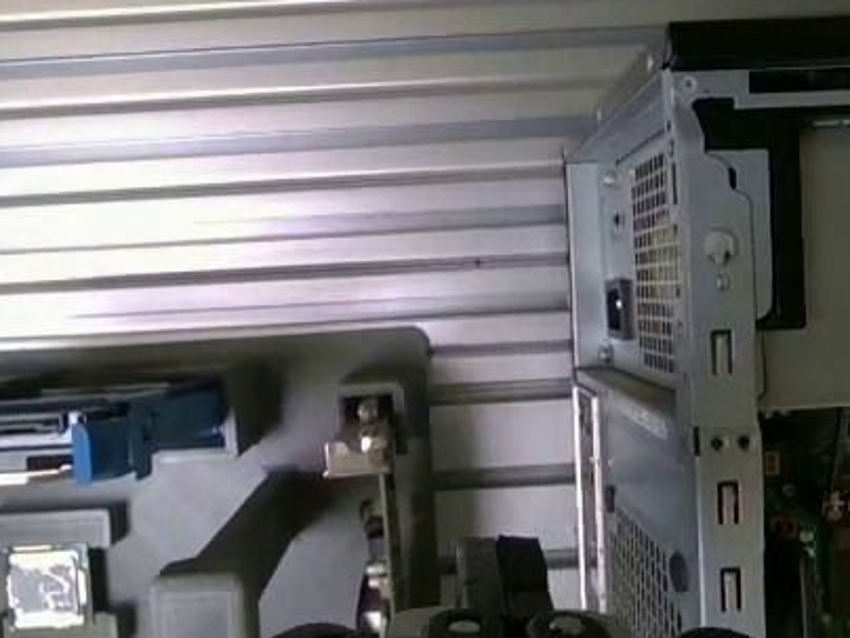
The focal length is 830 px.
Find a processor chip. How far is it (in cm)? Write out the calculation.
Position in the image: (47, 577)
Endpoints: (48, 546), (48, 628)
Span in pixels = 628 - 546 = 82 px
Actual span ≈ 3.6 cm
Distance from the camera = focal length * actual span / span in pixels = 830 * 3.6 / 82 = 36.4 cm
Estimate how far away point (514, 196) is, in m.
0.38
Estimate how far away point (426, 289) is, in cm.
37.9
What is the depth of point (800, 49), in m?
0.21
